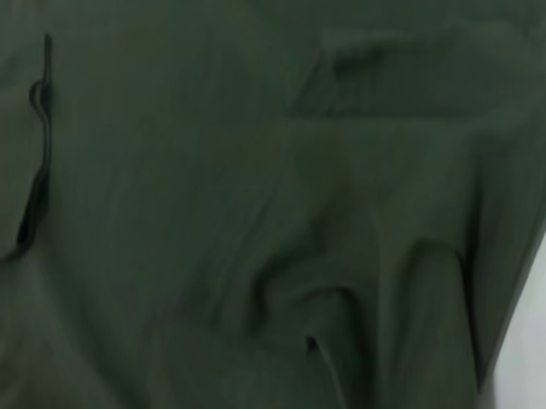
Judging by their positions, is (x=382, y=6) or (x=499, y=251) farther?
(x=382, y=6)

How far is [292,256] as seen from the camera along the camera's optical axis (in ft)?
1.09

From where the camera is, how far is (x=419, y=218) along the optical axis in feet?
0.95

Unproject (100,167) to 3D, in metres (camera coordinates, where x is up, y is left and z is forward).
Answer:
(0.023, 0.106, 0.454)

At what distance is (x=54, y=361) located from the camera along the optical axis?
396 millimetres

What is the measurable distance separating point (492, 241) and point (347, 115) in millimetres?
99

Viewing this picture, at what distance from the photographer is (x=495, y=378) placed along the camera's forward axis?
0.883 ft

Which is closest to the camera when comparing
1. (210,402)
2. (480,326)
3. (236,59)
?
(480,326)

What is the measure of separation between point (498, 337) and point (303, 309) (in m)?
0.08

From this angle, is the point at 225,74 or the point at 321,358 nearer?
the point at 321,358

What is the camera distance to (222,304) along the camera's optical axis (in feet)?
1.13

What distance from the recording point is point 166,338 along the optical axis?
1.172 feet

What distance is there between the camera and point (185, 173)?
0.39 m

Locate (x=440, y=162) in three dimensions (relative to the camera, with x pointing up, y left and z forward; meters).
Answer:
(0.018, -0.069, 0.301)

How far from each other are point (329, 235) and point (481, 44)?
0.11m

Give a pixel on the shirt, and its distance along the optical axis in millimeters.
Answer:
(257, 196), 357 millimeters

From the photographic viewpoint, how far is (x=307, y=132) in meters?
0.35

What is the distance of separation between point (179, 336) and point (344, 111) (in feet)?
0.44
